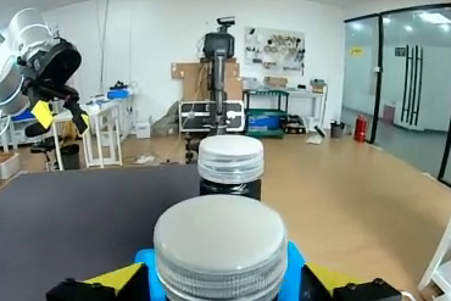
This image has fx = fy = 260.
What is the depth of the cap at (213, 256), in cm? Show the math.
Actual size ≈ 4.0 cm
Edges: (156, 256), (287, 256)
Size in the image = 287 − 156 = 131 px
Distance = focal length × actual size ÷ size in the image = 260 × 4.0 ÷ 131 = 7.9 cm
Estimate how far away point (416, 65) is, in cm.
277.3
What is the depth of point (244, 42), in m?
4.03
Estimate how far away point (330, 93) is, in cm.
462.2
